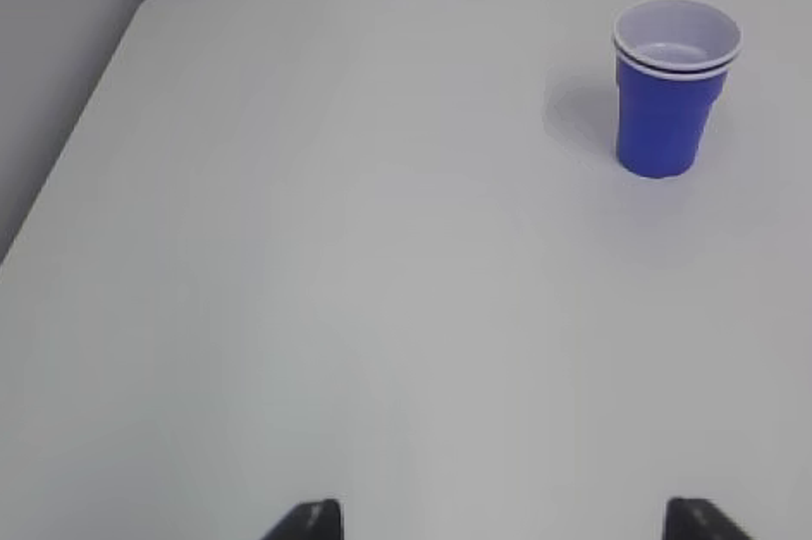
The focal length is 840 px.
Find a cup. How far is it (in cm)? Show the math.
Location: (675, 85)
Edge pixels: (618, 88), (721, 88)
Span in the image = 721 - 618 = 103 px
Real span ~ 5.8 cm
Distance = focal length * real span / span in the image = 840 * 5.8 / 103 = 47.3 cm
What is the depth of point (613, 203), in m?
0.526
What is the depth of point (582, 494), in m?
0.394
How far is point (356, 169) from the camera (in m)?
0.548
